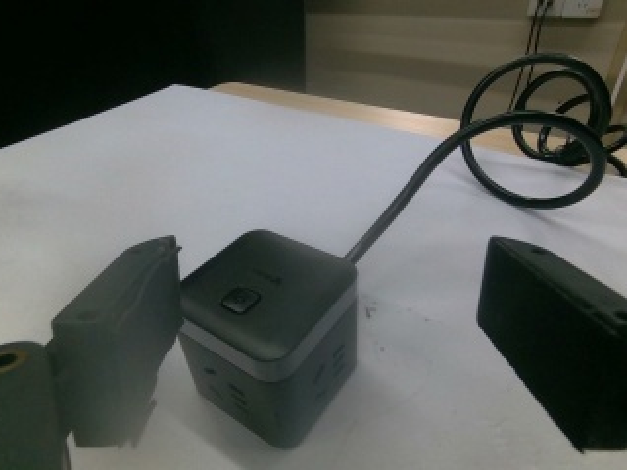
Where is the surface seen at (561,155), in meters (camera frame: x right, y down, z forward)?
(0.195, -0.063, 0.344)

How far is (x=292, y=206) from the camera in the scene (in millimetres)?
320

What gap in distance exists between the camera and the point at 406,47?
143.8 cm

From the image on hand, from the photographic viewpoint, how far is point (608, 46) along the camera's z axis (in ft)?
3.828

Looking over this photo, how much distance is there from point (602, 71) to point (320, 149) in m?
1.184

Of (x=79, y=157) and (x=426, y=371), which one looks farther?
(x=79, y=157)

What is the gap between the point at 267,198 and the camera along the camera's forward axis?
332 mm

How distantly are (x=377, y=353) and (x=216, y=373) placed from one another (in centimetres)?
8.1

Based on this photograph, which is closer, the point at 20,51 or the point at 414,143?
the point at 414,143

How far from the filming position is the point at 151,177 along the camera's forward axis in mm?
379

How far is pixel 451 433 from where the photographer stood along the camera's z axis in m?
0.173

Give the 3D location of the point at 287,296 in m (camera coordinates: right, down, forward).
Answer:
(-0.010, 0.023, 0.159)

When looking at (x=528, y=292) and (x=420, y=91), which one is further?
(x=420, y=91)

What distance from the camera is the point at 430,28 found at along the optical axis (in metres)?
1.364

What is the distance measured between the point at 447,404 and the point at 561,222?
16.4 cm

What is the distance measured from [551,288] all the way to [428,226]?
0.703 ft

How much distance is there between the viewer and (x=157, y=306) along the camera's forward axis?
8.5 cm

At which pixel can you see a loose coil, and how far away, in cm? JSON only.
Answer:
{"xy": [553, 124], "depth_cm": 21.6}
